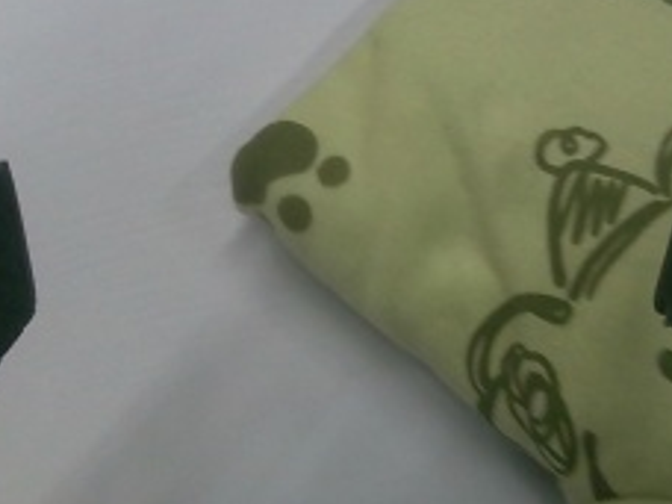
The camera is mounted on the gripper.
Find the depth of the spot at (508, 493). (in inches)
Approximately 5.6 in
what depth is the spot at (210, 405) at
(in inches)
Approximately 5.7 in
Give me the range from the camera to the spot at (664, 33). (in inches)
Approximately 5.8 in
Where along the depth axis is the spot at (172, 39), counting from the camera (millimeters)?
Approximately 179 mm
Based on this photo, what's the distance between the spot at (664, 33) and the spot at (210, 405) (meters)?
Approximately 0.133 m
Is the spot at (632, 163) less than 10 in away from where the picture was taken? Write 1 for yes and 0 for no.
1
